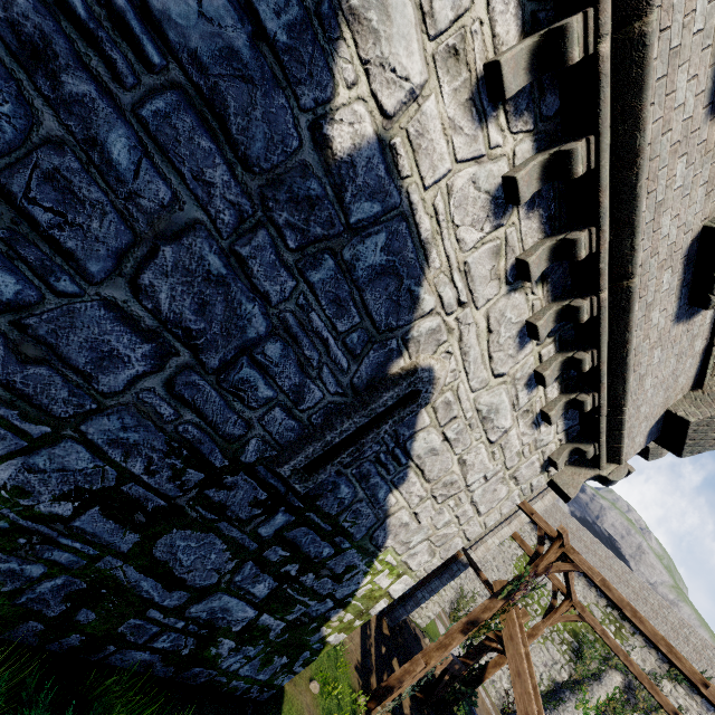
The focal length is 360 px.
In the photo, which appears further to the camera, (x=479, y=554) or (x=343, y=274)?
(x=479, y=554)

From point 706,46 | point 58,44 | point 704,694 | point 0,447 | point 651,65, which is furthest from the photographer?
point 704,694

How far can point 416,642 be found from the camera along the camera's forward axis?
1692 cm

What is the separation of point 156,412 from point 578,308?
5197mm

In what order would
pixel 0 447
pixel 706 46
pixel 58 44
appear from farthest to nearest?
1. pixel 706 46
2. pixel 0 447
3. pixel 58 44

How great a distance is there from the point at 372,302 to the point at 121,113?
2.50 meters

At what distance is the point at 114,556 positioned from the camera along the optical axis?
3.97 meters

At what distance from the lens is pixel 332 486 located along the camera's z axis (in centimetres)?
489

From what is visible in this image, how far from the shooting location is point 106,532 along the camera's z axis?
3.79m

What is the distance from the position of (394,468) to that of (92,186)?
464 centimetres

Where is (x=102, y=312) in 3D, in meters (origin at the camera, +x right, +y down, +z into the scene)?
(-2.05, -0.36, 2.87)

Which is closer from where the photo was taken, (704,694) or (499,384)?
(499,384)

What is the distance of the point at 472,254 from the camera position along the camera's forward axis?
4.09 metres

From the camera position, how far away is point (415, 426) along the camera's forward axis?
5.03 m

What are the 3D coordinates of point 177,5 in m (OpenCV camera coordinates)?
(-1.15, -2.25, 2.28)

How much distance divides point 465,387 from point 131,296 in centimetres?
412

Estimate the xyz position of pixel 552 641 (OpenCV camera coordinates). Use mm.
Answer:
(16641, 24269, 30516)

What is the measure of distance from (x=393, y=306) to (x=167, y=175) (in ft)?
7.82

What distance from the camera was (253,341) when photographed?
349 centimetres

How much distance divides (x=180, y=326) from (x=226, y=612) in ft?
14.7

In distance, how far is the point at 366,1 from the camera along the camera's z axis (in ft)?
8.73

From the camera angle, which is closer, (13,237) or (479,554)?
(13,237)

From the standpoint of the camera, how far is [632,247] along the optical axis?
14.3ft
